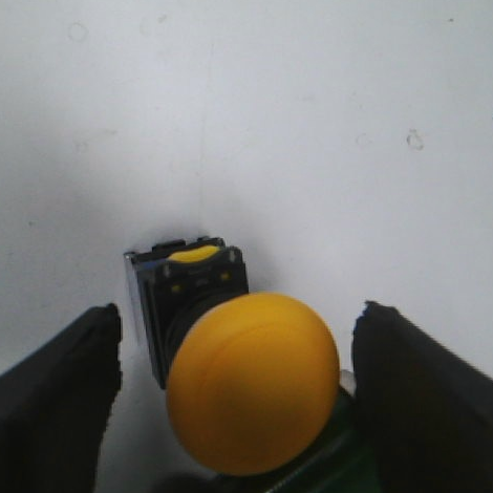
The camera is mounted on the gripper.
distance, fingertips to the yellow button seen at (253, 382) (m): 0.01
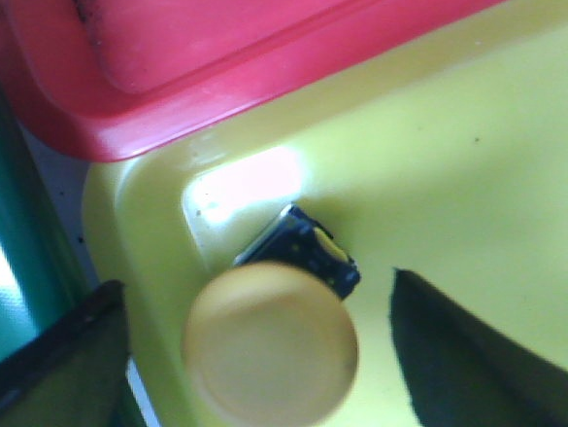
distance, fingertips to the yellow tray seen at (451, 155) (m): 0.09
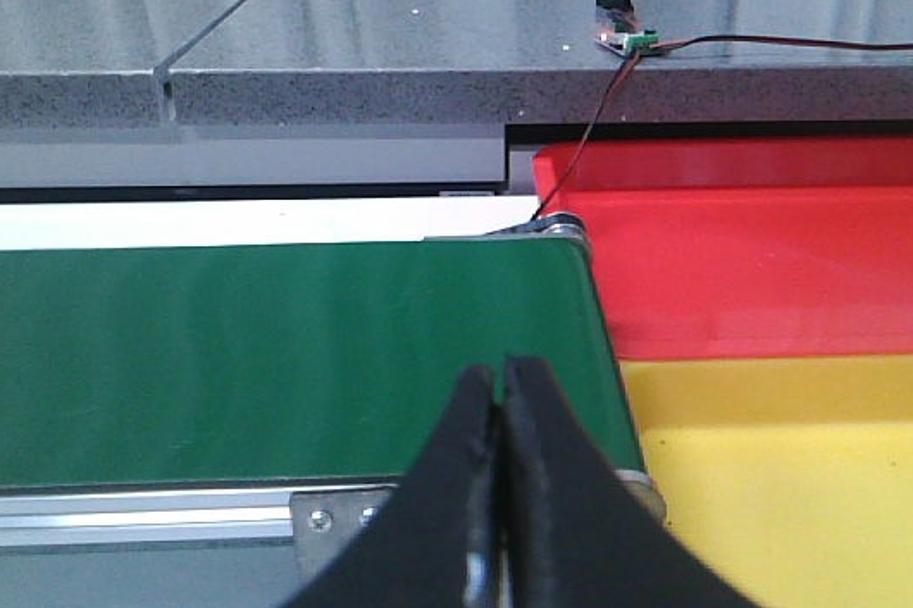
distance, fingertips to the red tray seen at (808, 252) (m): 0.43
